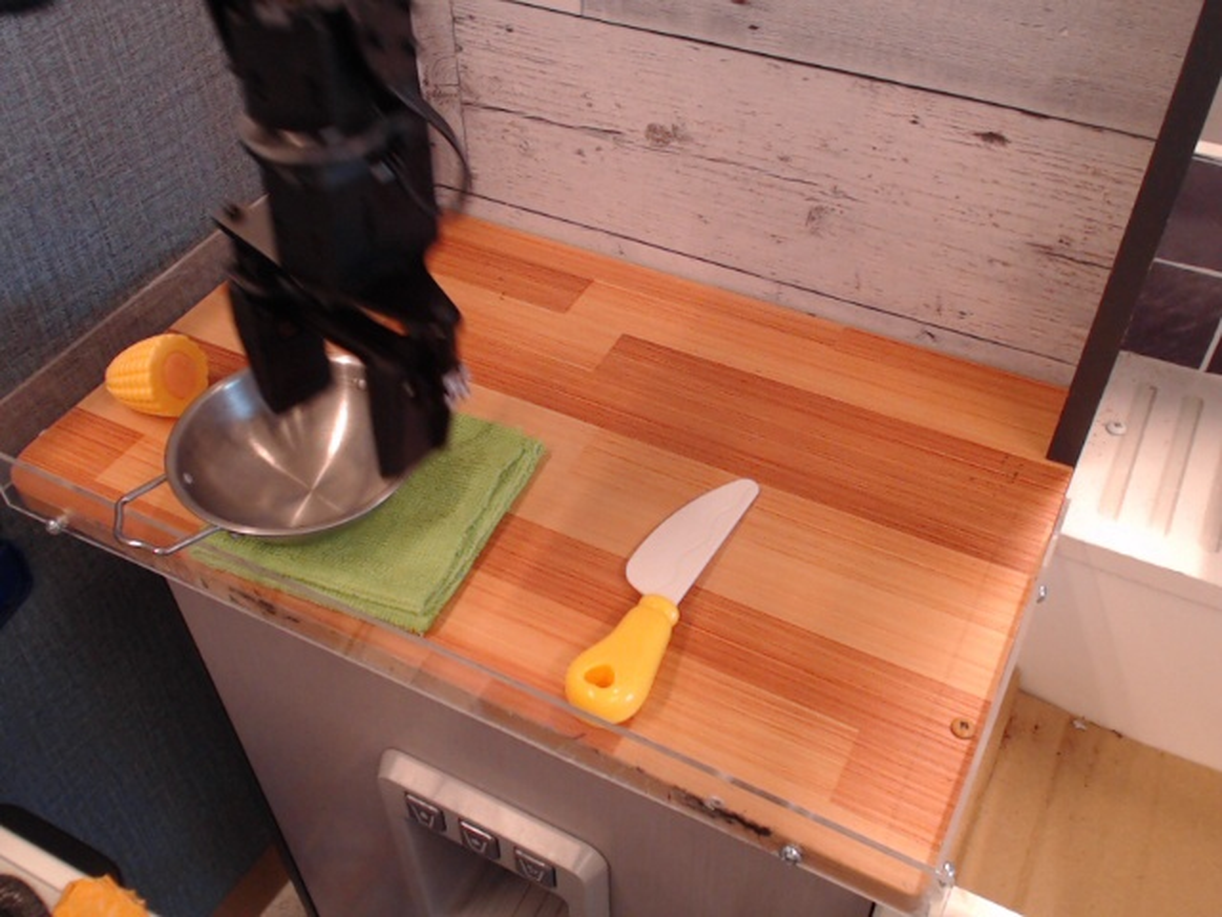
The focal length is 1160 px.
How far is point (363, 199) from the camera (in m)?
0.340
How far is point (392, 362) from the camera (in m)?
0.346
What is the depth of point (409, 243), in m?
0.364
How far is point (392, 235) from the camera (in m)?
0.356
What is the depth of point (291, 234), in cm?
34.6
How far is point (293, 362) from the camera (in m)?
0.402
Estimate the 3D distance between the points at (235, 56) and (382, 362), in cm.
9.3
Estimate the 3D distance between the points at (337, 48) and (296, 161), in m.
0.032
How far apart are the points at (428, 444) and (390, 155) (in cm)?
9.6
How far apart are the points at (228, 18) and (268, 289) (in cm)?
9.3
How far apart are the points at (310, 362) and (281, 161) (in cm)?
10.4
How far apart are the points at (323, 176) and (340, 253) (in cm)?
2.5
